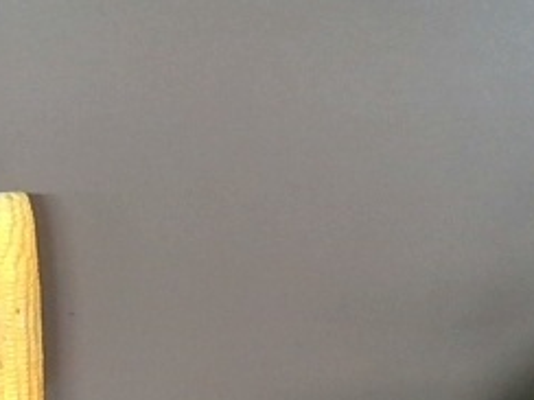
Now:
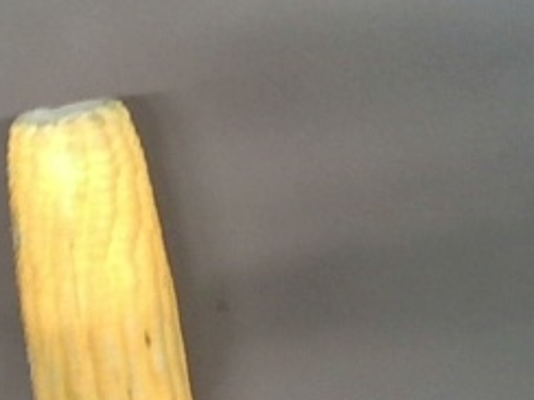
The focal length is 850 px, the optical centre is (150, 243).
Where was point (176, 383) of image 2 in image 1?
[31, 338]
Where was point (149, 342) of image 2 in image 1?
[18, 311]
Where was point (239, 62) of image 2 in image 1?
[93, 184]
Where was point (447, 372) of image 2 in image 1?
[193, 372]
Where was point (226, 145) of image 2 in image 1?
[82, 225]
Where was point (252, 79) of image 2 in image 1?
[99, 194]
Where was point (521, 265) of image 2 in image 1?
[237, 316]
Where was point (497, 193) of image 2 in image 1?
[224, 273]
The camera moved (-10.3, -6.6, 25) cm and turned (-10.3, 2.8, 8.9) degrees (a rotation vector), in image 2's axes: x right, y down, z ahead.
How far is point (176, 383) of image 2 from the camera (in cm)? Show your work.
Match in image 1: (31, 338)
Lens distortion: small
With the camera's turn undone = (31, 338) rotated by (10.3, -2.8, -8.9) degrees = (-6, 206)
Parallax in x = -6 − 176 = -182 px
Pixels from centre = -6 − 150 = -156 px
Depth = (focal length × move right − pixels from centre × move ahead) ÷ parallax = (850 × (-10.3) − (-156) × 25) ÷ (-182) = (-8755 − (-3900)) ÷ (-182) = -4855 ÷ (-182) = 26.7 cm
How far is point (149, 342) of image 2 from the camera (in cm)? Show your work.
Match in image 1: (18, 311)
Lens distortion: small
With the camera's turn undone = (18, 311) rotated by (10.3, -2.8, -8.9) degrees = (-24, 181)
Parallax in x = -24 − 149 = -173 px
Pixels from centre = -24 − 150 = -174 px
Depth = (focal length × move right − pixels from centre × move ahead) ÷ parallax = (850 × (-10.3) − (-174) × 25) ÷ (-173) = (-8755 − (-4350)) ÷ (-173) = -4405 ÷ (-173) = 25.5 cm
